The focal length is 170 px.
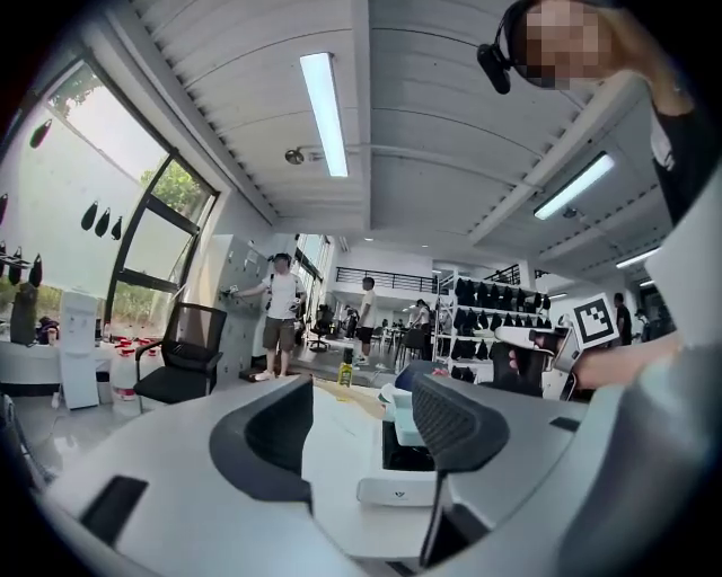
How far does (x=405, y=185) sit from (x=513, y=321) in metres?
2.600

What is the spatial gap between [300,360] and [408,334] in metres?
2.206

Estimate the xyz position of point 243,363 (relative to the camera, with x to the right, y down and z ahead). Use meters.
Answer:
(-1.737, 1.056, 2.048)

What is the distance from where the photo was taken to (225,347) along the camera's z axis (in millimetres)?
1727

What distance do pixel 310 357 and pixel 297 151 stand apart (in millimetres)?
3307

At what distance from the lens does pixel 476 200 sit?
6.651ft

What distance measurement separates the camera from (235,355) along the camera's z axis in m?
1.896

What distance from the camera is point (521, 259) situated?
277.4cm

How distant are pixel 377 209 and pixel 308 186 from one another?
1.157 metres

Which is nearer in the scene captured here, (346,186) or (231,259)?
(231,259)

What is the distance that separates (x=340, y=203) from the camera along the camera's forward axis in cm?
265.2

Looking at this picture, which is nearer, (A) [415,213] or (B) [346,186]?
(B) [346,186]

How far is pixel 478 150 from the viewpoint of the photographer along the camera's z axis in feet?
4.282

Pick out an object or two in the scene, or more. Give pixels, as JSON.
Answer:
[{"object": "pan", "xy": [405, 424]}, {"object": "stove", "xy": [398, 487]}]

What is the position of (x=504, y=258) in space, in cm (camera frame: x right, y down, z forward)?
(287.4, -65.2, 286.0)

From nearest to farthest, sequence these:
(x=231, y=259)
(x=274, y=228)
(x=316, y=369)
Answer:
(x=231, y=259)
(x=316, y=369)
(x=274, y=228)

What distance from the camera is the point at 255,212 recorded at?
8.476 ft

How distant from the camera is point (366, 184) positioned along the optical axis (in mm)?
1912
